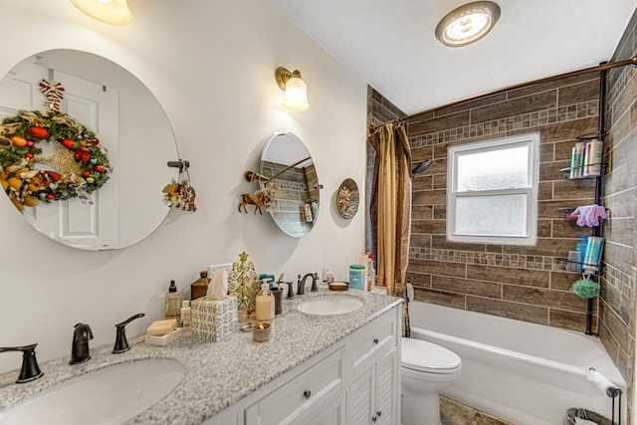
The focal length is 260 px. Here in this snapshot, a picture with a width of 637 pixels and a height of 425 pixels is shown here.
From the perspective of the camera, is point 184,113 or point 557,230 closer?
point 184,113

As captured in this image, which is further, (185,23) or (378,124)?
(378,124)

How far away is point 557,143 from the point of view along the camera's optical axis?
224 centimetres

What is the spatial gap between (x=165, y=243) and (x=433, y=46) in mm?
2060

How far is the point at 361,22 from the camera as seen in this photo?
1.62 metres

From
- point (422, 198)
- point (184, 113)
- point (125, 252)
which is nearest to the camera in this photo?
point (125, 252)

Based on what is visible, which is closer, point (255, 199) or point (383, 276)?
point (255, 199)

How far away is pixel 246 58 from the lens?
4.50ft

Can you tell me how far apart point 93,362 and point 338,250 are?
59.0 inches

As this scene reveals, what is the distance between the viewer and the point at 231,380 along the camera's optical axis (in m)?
0.71

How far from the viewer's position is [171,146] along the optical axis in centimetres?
105

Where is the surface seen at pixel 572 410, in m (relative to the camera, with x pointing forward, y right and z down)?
(1.56, 1.52, 1.18)

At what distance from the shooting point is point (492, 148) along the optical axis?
2594mm

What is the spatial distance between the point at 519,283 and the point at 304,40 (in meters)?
2.73

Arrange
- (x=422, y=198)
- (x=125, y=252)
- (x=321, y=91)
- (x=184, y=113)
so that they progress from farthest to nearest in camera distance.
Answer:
(x=422, y=198) > (x=321, y=91) > (x=184, y=113) > (x=125, y=252)

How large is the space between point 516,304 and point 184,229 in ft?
9.28

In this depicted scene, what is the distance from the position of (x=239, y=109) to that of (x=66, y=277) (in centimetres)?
97

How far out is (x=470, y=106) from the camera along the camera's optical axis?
2676 mm

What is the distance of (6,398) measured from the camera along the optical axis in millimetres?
606

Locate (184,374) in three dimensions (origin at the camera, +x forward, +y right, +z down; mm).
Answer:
(752, -386, 467)

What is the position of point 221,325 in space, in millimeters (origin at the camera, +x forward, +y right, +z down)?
(947, -352, 411)

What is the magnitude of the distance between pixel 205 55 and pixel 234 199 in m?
0.67

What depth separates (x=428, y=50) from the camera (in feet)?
6.12
